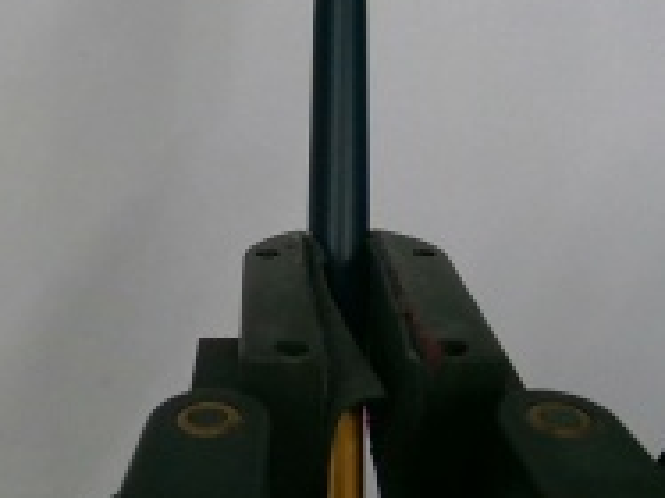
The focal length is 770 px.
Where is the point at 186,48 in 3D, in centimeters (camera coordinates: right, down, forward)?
(-3.7, -5.0, 19.1)

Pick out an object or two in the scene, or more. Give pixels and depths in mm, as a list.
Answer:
- thin brush (339,48): 91 mm

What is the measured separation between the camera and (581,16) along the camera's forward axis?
0.653ft

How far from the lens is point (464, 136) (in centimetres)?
19.9

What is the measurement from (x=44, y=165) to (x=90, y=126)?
15mm

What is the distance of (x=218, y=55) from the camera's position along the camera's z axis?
0.192 meters

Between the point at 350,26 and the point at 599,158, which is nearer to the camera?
the point at 350,26

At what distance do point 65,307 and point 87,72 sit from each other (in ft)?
0.196

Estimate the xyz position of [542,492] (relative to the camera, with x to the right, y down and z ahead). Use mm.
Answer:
(15, 18, 59)

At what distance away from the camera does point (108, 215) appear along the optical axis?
0.193 metres

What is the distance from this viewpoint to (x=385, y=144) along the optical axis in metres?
0.197

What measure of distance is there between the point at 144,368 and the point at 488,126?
10.7cm

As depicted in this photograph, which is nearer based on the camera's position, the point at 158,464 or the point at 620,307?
the point at 158,464

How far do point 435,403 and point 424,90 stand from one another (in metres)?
0.139

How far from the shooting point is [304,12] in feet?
0.633

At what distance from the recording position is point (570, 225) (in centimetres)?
20.3

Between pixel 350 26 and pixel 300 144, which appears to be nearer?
pixel 350 26

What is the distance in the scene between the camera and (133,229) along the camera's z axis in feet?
0.634
